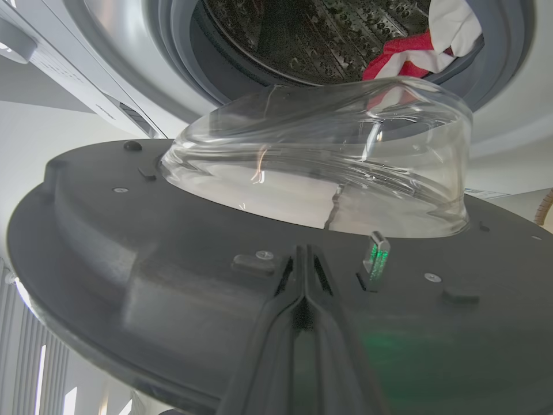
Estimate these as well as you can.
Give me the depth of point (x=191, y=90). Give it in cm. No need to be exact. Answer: 32
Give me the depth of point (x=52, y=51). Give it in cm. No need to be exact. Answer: 28
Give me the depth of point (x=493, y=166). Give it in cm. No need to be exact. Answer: 41
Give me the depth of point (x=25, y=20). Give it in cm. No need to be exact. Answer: 24
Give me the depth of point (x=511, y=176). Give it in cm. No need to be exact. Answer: 45
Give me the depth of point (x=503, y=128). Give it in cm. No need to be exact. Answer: 30
